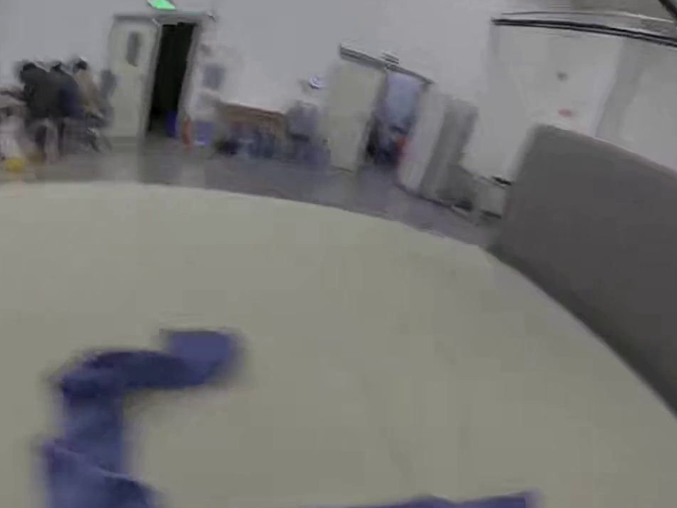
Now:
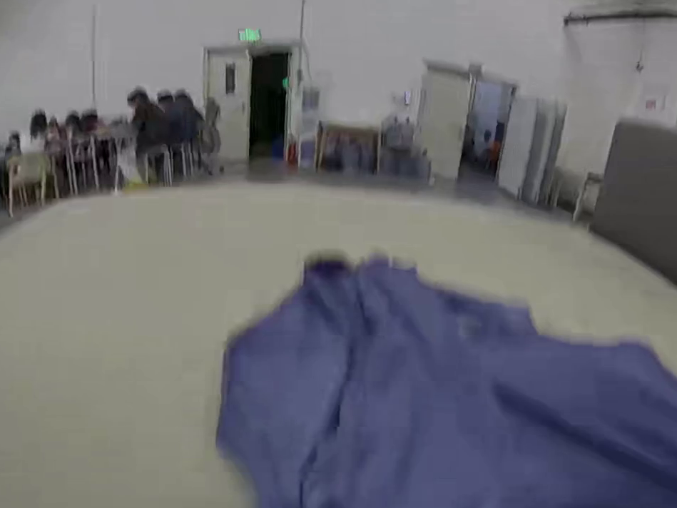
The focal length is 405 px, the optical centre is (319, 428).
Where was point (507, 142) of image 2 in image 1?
[413, 137]
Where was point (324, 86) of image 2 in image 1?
[231, 65]
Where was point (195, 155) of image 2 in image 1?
[82, 130]
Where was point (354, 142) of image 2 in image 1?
[253, 125]
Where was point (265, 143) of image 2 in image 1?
[161, 118]
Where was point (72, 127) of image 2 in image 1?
out of view
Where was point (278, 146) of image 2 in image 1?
[171, 124]
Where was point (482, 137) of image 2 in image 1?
[389, 130]
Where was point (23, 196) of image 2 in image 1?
out of view
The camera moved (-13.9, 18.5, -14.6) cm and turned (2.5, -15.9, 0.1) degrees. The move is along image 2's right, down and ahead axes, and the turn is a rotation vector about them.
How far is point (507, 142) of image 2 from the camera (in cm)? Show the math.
In image 1: (413, 137)
Lens distortion: too large to triangulate
Depth ≈ 536.1 cm
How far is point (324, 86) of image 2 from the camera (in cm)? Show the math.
In image 1: (231, 65)
Lens distortion: too large to triangulate
Depth ≈ 500.1 cm
